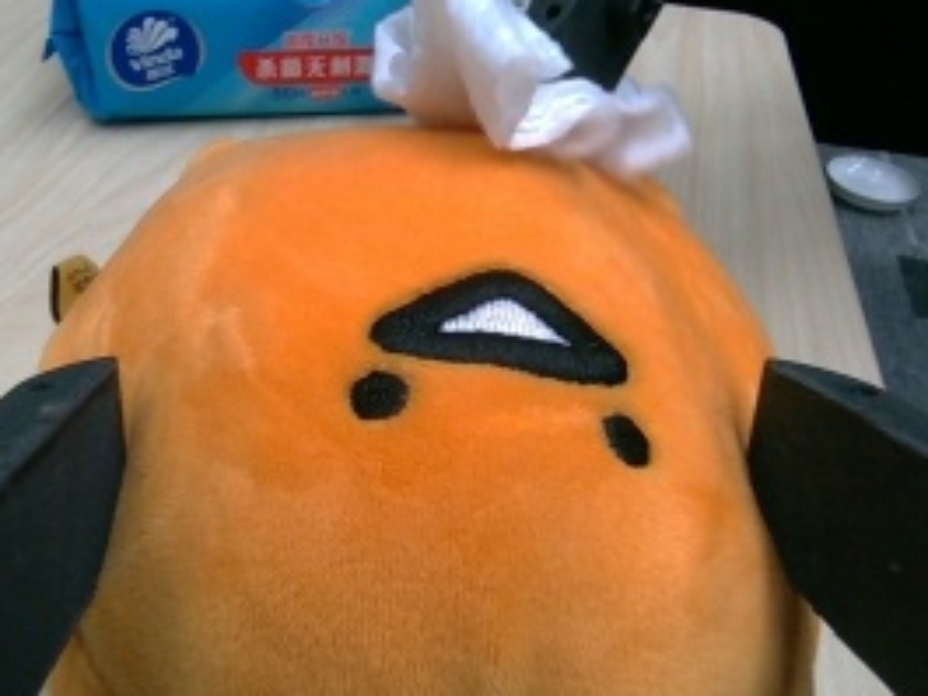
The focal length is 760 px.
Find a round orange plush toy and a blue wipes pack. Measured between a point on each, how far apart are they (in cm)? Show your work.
Round orange plush toy: at (442, 568), depth ≈ 7.4 cm
Blue wipes pack: at (215, 19), depth ≈ 28.5 cm
Offset across the image ≈ 15.9 cm
Depth offset = 28.5 - 7.4 = 21.1 cm
Distance = sqrt(offset across the image^2 + depth offset^2) = sqrt(15.9^2 + 21.1^2) = 26.4 cm
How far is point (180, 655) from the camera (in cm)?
7.6
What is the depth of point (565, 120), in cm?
11.8
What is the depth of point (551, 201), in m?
0.108
